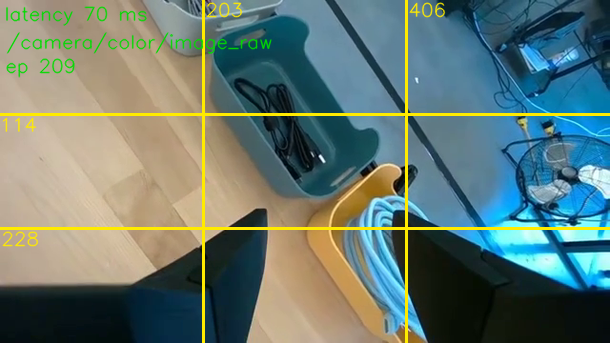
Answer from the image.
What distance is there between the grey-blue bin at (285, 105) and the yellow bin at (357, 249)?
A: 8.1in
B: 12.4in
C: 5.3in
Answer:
A: 8.1in
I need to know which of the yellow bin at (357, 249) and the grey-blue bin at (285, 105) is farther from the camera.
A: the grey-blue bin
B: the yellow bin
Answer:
A: the grey-blue bin
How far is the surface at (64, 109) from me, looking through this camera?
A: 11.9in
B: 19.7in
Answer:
A: 11.9in
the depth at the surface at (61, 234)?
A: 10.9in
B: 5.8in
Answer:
A: 10.9in
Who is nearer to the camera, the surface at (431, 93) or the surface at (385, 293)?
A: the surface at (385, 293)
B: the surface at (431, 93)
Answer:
A: the surface at (385, 293)
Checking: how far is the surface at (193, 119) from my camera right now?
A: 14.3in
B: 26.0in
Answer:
A: 14.3in
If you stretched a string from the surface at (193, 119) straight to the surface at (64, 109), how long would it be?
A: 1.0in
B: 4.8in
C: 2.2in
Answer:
B: 4.8in
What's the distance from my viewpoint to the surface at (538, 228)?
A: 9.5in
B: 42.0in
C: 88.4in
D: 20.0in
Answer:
C: 88.4in
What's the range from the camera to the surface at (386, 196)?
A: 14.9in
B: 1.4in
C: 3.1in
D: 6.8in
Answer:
A: 14.9in
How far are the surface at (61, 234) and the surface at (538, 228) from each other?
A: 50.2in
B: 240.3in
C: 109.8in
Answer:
C: 109.8in
